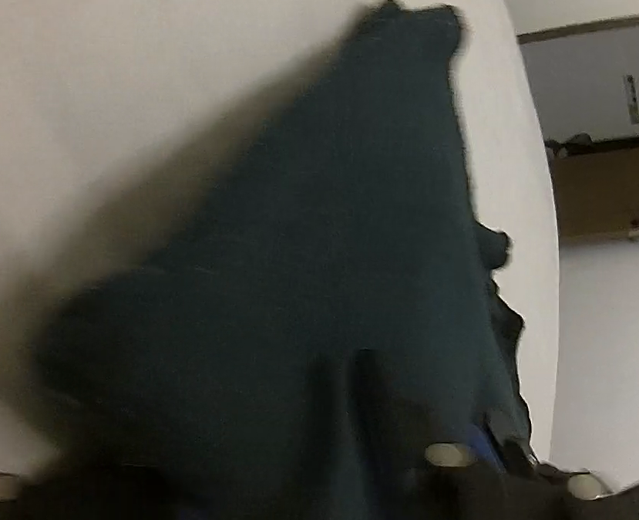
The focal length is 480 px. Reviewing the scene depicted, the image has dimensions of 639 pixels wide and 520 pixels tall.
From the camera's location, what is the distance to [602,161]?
2.81 m

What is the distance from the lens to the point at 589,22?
7.852ft

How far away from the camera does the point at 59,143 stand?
101mm

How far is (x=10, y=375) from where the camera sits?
0.284ft

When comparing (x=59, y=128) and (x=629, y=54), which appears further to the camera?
(x=629, y=54)

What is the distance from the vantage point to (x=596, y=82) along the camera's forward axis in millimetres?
3142

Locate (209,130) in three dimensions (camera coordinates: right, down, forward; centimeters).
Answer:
(-3.5, -4.2, 14.9)

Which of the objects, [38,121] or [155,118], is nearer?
[38,121]

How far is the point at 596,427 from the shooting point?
60.79 inches

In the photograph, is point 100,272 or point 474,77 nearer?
point 100,272

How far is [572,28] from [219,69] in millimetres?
3236

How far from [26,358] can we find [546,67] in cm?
391.9

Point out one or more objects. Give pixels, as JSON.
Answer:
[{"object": "dark green folded garment", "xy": [306, 285]}]

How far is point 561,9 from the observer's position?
7.800 feet

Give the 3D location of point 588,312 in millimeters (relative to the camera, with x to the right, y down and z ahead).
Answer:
(1269, 252, 2011)

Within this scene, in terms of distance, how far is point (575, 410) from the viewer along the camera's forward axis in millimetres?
1655

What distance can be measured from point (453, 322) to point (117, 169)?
175mm
